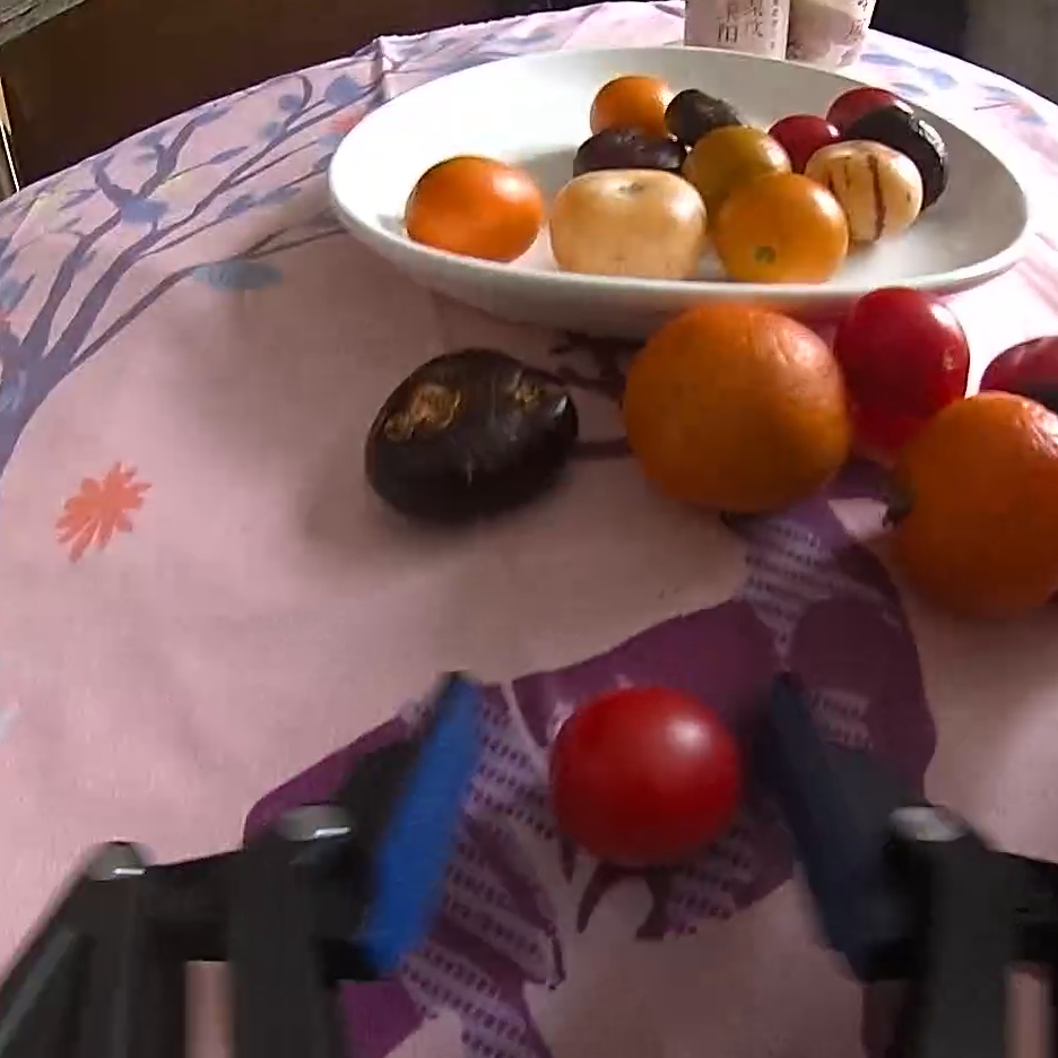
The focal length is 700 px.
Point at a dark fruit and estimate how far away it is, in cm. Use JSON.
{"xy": [467, 451], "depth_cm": 14.0}
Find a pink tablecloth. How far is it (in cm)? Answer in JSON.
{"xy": [196, 589], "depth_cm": 13.9}
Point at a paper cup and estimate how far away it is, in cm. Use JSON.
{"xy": [832, 8], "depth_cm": 32.9}
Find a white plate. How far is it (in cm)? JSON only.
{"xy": [964, 230], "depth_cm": 21.3}
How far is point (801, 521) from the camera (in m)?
0.152
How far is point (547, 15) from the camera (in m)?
0.466
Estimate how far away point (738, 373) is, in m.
0.121
